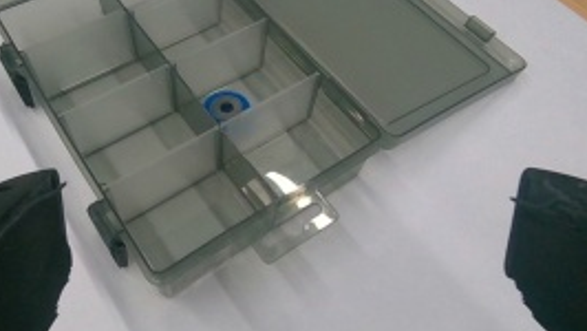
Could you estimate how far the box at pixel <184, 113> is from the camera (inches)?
10.8
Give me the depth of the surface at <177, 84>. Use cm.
25.6
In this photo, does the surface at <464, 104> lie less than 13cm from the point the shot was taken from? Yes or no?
No
